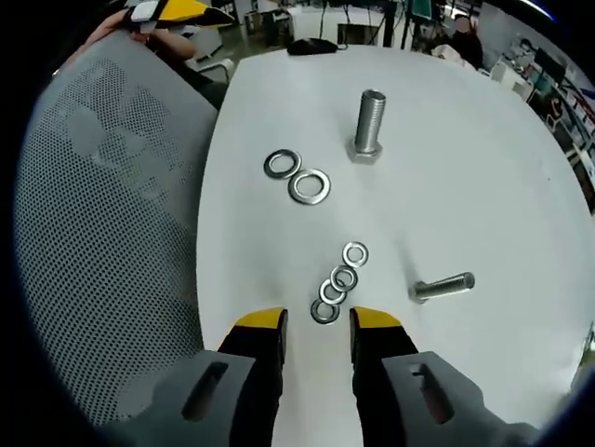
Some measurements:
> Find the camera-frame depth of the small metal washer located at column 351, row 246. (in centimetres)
14.5
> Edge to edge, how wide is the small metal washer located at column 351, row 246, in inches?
0.8
